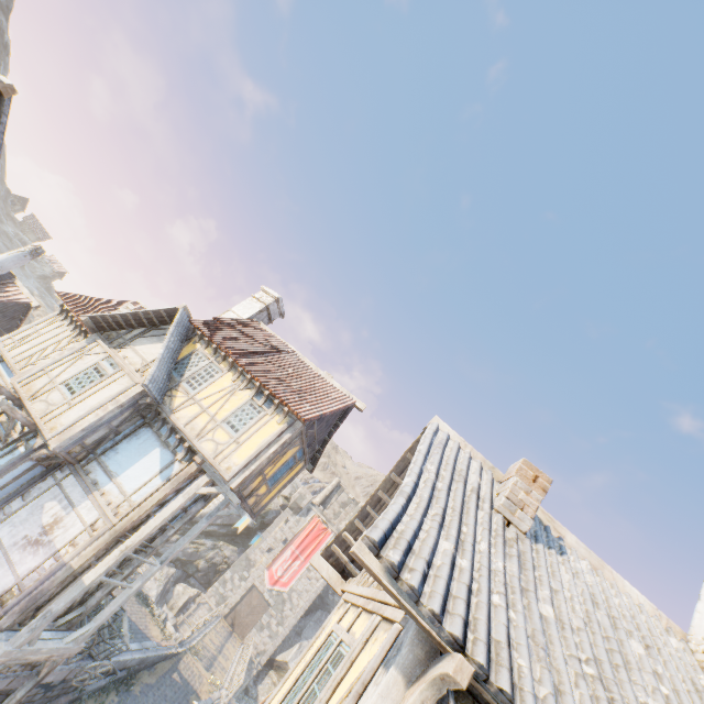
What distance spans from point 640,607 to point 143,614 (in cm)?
2466

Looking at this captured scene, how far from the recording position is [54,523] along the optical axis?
10.5 meters

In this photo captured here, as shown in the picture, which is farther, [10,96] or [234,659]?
[234,659]

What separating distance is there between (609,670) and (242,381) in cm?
1195

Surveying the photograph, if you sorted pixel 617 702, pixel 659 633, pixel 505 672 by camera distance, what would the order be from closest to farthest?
1. pixel 505 672
2. pixel 617 702
3. pixel 659 633

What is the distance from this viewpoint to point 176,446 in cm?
1209

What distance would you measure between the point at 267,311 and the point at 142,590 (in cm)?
1886

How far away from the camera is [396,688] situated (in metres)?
3.04

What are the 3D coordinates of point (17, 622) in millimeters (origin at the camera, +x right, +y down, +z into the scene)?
(-8638, 6965, 9078)

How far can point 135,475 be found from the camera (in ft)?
37.8

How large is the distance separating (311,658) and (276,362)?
1106cm

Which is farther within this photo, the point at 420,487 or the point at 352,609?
the point at 352,609

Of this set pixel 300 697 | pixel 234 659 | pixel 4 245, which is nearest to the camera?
pixel 300 697

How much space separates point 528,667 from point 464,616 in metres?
0.69

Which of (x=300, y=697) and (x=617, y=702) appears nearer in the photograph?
(x=617, y=702)

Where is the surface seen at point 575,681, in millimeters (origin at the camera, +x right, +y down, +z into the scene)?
(2148, 3161, 3377)

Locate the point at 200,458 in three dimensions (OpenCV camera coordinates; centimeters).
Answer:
(-497, 349, 1156)

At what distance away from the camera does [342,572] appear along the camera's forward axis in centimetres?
705

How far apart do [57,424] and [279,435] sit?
7.06 meters

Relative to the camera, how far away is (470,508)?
486 cm

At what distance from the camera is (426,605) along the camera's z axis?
2.98 m

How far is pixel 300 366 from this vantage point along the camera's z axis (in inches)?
624

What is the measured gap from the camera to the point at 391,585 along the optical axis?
10.1ft
